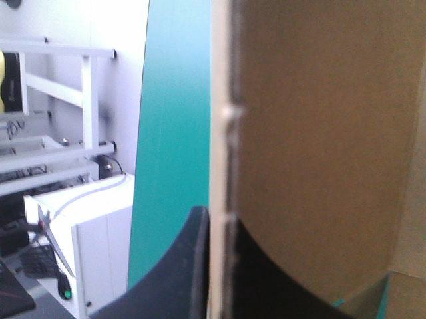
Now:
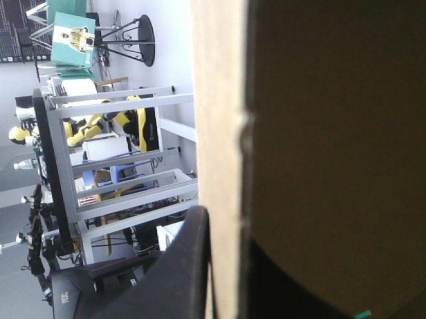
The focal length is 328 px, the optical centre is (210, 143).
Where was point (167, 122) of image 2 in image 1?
[36, 79]
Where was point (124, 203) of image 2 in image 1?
out of view
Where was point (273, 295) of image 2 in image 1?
on the gripper
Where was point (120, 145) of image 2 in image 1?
out of view
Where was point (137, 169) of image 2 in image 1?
out of view
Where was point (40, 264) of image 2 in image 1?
out of view
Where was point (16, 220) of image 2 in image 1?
out of view
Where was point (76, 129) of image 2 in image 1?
out of view
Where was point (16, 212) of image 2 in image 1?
out of view
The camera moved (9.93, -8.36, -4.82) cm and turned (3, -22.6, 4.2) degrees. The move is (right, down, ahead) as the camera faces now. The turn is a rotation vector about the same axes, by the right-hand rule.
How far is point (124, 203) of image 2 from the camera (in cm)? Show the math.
In image 1: out of view, so can't triangulate
Depth ≈ 189.5 cm
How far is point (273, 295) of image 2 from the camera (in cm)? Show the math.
In image 1: it moves with the camera, so can't triangulate
Depth ≈ 6.5 cm
